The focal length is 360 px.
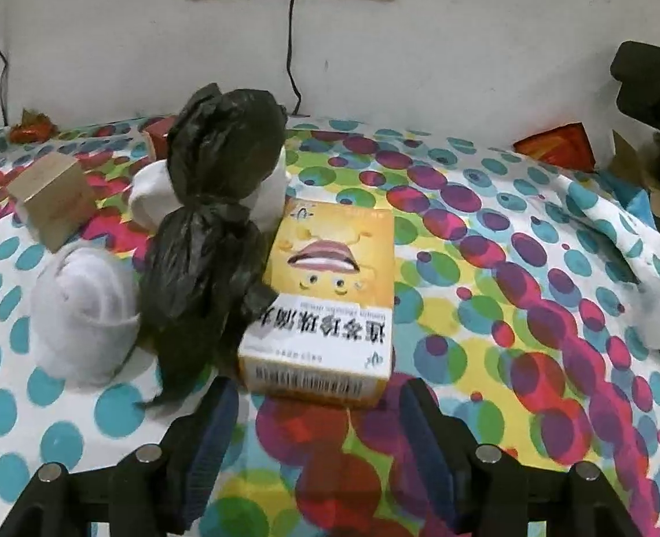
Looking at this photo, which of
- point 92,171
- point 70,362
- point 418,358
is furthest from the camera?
point 92,171

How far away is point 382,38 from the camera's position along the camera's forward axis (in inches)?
9.59

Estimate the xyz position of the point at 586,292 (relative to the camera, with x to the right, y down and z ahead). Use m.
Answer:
(0.162, 0.012, 0.182)

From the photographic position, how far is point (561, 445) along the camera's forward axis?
11.9 cm

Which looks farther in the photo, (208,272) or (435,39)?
(435,39)

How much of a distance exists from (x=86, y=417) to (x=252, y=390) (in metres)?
0.076

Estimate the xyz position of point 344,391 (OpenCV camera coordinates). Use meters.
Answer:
(0.005, 0.042, 0.118)

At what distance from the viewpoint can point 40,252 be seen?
17.6 centimetres

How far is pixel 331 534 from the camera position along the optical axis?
9.7cm

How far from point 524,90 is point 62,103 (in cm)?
47.2

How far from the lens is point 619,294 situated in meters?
0.183

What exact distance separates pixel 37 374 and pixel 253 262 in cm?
12.6

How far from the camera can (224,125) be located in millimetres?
117

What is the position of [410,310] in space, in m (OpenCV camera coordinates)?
(0.038, 0.020, 0.166)

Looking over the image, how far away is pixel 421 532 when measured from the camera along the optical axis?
9.8 centimetres

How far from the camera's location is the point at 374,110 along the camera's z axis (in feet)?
0.964

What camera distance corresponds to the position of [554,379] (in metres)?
0.141

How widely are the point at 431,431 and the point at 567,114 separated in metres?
0.329

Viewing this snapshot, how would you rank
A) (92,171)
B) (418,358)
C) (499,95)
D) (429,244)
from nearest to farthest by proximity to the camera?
(418,358) → (429,244) → (92,171) → (499,95)

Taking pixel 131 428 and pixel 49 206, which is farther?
pixel 49 206

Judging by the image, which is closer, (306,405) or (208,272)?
(208,272)

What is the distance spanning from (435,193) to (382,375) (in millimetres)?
159
